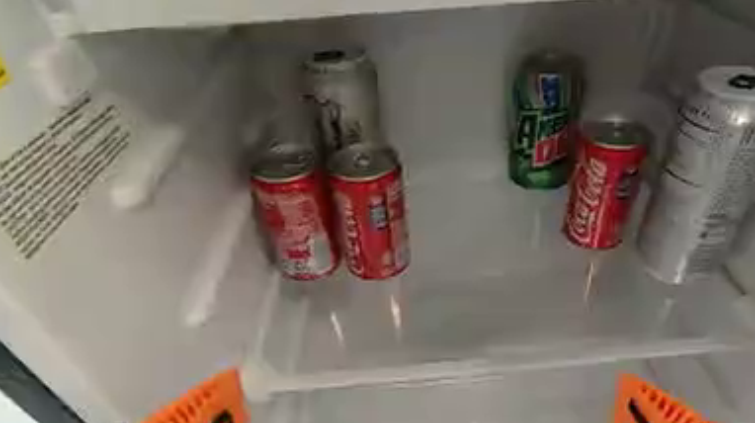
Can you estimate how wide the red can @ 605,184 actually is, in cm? about 5.3 centimetres
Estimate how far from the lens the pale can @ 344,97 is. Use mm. about 376 millimetres
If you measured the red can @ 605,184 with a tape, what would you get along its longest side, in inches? about 4.5 inches
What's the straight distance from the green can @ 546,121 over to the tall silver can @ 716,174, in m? about 0.168 metres
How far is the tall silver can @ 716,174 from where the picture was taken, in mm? about 314 millimetres
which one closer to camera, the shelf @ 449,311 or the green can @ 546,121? the green can
